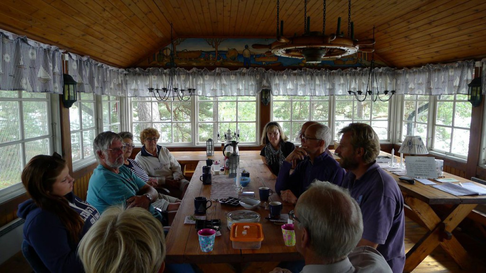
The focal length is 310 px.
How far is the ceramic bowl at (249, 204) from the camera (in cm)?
206.8
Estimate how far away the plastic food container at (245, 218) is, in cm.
181.6
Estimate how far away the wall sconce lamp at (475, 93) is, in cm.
372.5
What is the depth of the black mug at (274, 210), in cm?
184.7
